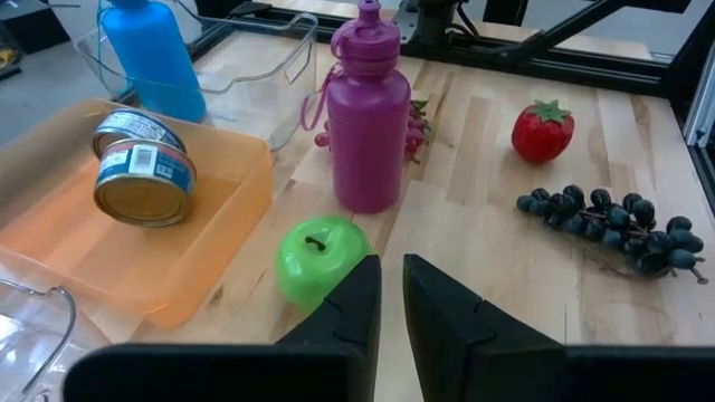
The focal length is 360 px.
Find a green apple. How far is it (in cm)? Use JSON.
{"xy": [324, 247], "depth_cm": 27.7}
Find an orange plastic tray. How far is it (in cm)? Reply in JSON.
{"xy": [148, 269], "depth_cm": 34.0}
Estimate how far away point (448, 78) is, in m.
0.567
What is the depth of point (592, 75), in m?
0.551
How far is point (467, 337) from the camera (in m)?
0.061
